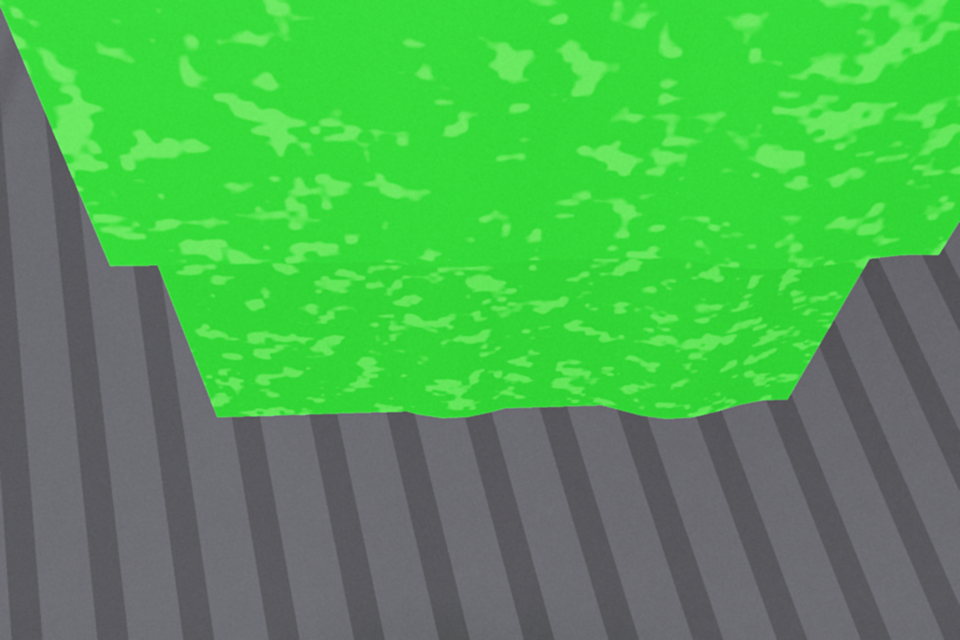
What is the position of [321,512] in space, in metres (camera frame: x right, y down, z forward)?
(-0.065, 0.079, 0.516)

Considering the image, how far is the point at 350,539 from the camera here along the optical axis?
1.674 feet

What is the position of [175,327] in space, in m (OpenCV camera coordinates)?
(-0.135, 0.003, 0.556)

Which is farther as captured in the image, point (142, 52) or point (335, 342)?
point (335, 342)

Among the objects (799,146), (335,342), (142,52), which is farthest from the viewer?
(335,342)

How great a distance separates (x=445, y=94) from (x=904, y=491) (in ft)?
1.269

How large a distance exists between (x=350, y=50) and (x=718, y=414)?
37.6 centimetres

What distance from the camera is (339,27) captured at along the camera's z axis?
191 mm

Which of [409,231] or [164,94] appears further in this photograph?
[409,231]

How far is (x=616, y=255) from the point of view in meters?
0.247

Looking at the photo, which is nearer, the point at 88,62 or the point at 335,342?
the point at 88,62

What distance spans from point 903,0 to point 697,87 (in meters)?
0.035

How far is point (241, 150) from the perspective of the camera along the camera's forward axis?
0.215 meters

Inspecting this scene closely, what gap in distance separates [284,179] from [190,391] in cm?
33.6

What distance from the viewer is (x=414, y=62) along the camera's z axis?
0.644 ft

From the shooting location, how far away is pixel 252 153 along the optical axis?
0.216 m

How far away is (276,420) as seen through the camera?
1.756 ft

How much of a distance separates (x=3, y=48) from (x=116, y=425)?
0.224 metres

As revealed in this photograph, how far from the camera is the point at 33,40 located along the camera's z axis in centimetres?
19.1

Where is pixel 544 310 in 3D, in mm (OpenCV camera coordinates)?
(16, -2, 307)

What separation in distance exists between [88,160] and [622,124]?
0.301 ft

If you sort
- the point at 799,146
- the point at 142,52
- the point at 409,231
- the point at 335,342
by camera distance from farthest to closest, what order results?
1. the point at 335,342
2. the point at 409,231
3. the point at 799,146
4. the point at 142,52

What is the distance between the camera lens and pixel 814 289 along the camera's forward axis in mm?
304
